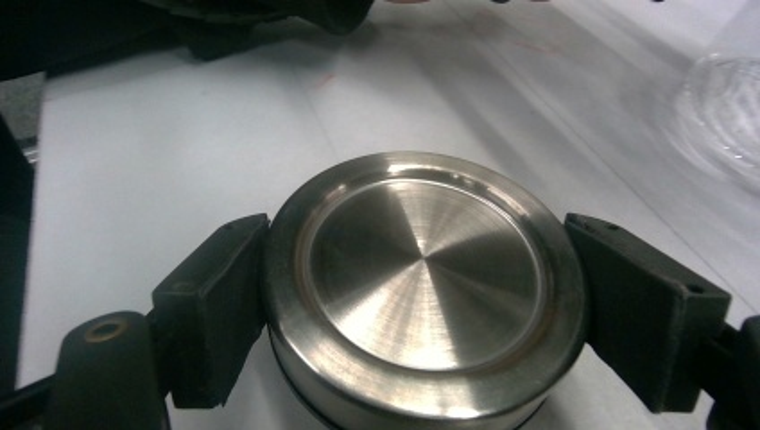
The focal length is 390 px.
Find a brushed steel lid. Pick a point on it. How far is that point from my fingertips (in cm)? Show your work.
Where the fingertips would meet: at (410, 237), depth ≈ 11.2 cm
Brushed steel lid: at (425, 292), depth ≈ 7.6 cm
Ahead = object depth - fingertip depth = 7.6 - 11.2 = -3.6 cm
Right of the fingertips ≈ 0.0 cm
Down from the fingertips ≈ 0.9 cm
Total distance = √(ahead² + right² + down²) = √((-3.6)² + 0.0² + 0.9²) = 3.7 cm
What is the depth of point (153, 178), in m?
0.144
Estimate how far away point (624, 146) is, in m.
0.152
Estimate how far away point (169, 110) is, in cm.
16.4
